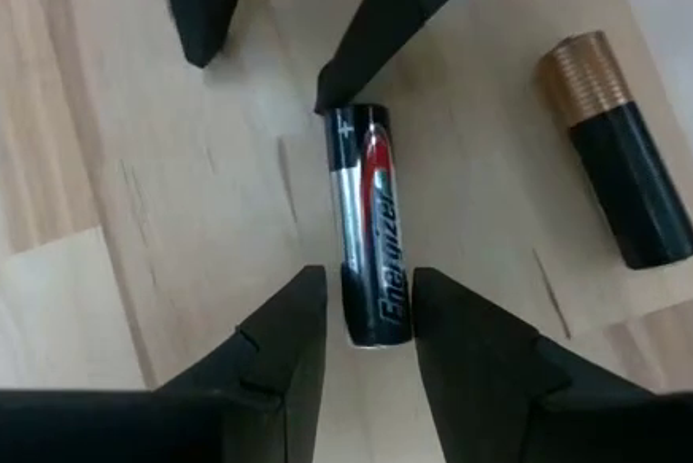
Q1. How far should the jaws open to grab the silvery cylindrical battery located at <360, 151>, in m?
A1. 0.012 m

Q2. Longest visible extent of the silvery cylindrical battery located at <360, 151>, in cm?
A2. 4.8 cm

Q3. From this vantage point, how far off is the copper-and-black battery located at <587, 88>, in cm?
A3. 10.5 cm

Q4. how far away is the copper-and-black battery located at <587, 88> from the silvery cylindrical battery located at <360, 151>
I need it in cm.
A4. 4.8 cm

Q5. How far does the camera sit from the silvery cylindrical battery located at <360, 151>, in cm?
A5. 10.4 cm

